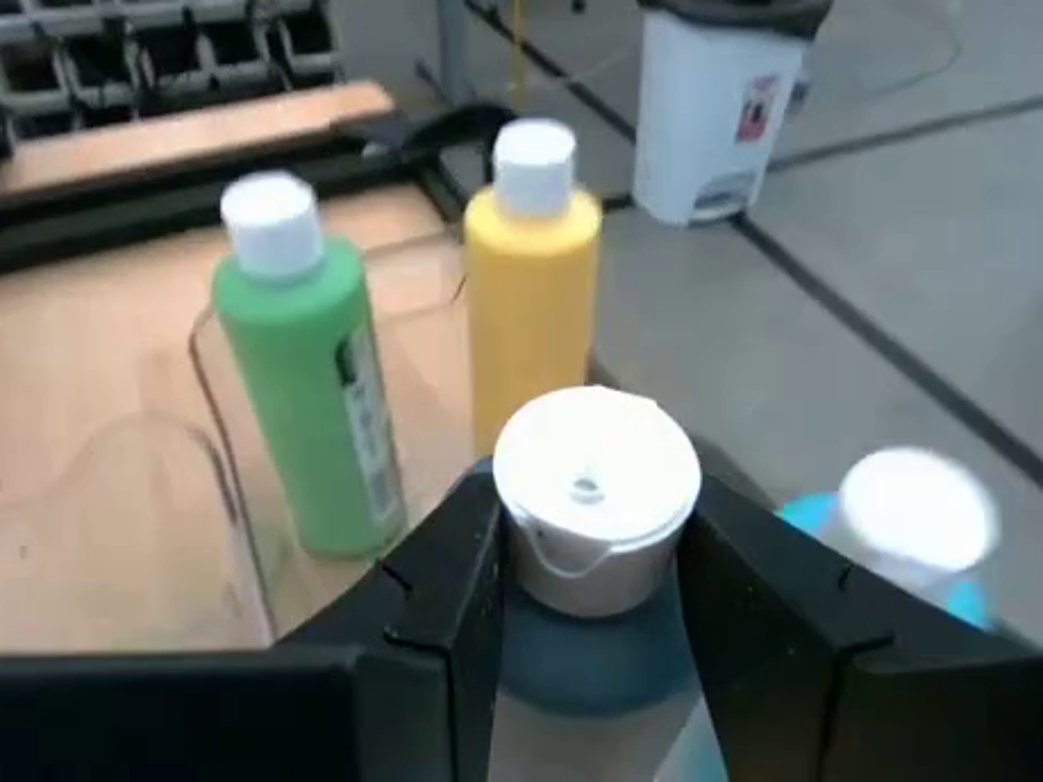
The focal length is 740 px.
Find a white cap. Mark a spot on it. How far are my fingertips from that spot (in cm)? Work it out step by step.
Where the fingertips would meet: at (586, 501), depth ≈ 10.9 cm
White cap: at (266, 205), depth ≈ 22.3 cm
Ahead = object depth - fingertip depth = 22.3 - 10.9 = 11.4 cm
Right of the fingertips ≈ -8.6 cm
Down from the fingertips ≈ -7.1 cm
Straight-line distance = √(ahead² + right² + down²) = √(11.4² + (-8.6)² + (-7.1)²) = 15.9 cm
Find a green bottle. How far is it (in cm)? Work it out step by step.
Location: (291, 301)
Edge pixels: (242, 376), (376, 353)
Span in pixels = √((376 - 242)² + (376 - 353)²) = 136 px
True span ≈ 4.5 cm
Distance from the camera = focal length · true span / span in pixels = 740 · 4.5 / 136 = 24.5 cm
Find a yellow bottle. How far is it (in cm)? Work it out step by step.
Location: (535, 217)
Edge pixels: (469, 287), (594, 287)
Span in pixels = 594 - 469 = 125 px
True span ≈ 4.6 cm
Distance from the camera = focal length · true span / span in pixels = 740 · 4.6 / 125 = 27.2 cm
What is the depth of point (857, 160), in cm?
236.8
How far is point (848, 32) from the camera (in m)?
3.170
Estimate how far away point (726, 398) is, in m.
1.588
